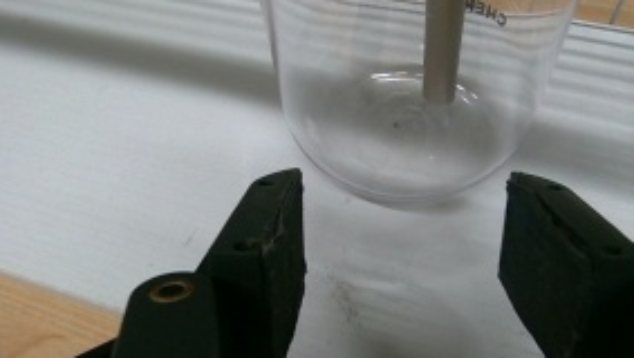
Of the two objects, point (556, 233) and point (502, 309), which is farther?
point (502, 309)

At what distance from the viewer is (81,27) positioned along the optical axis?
0.204 meters

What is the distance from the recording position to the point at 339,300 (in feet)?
0.401

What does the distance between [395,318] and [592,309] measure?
0.057m

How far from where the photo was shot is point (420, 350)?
0.369 feet

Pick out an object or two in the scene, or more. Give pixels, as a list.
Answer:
- clear glass (417, 61)

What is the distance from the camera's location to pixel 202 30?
0.195 metres

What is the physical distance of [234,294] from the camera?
7.3cm

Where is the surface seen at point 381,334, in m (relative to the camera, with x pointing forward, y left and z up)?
(0.116, -0.016, -0.038)

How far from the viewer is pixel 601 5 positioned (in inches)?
8.02

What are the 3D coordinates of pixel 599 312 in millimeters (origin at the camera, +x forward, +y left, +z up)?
(67, -42, -20)

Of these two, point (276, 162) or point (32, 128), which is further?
point (32, 128)

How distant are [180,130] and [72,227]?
0.043 metres

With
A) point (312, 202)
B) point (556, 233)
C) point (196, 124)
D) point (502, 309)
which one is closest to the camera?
point (556, 233)

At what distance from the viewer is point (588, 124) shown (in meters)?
0.148

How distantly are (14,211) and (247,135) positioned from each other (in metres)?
0.071

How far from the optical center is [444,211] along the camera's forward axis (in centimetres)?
13.4

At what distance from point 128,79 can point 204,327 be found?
0.143m
